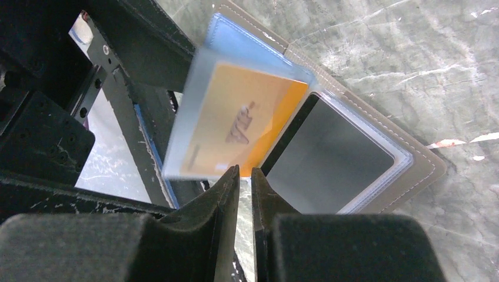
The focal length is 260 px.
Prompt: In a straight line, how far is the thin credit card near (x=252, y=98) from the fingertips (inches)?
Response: 1.7in

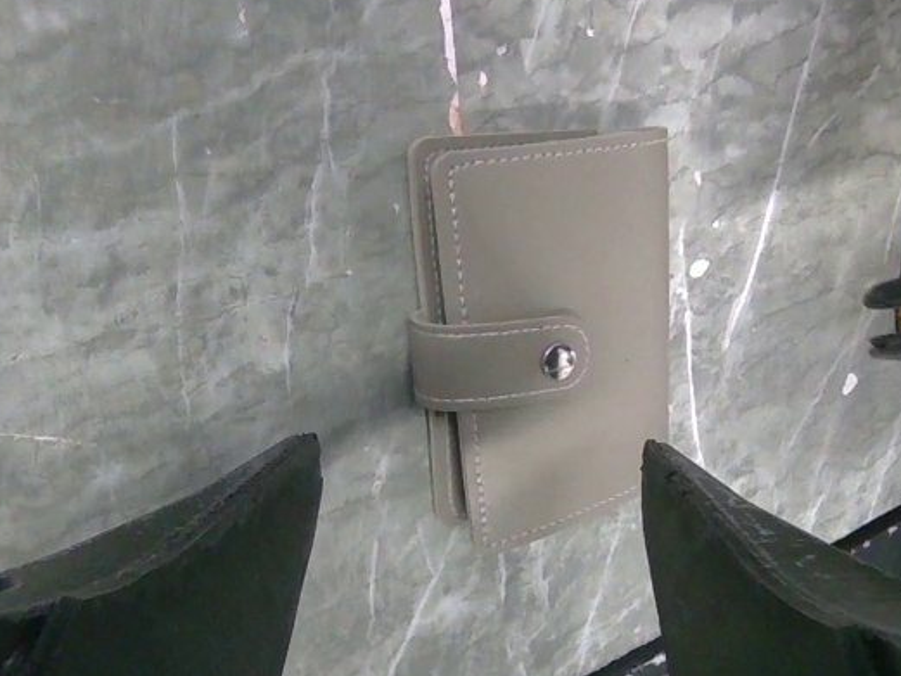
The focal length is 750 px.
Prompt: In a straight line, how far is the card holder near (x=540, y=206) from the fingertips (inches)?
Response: 2.5in

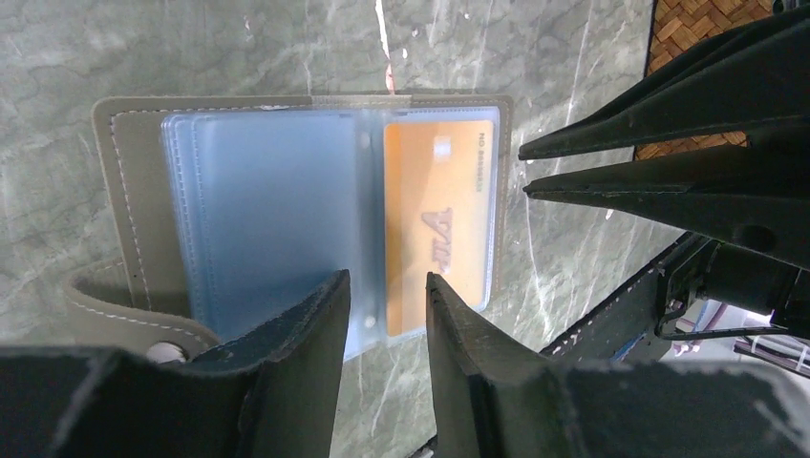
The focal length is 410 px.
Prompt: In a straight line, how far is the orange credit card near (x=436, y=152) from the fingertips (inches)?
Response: 2.1in

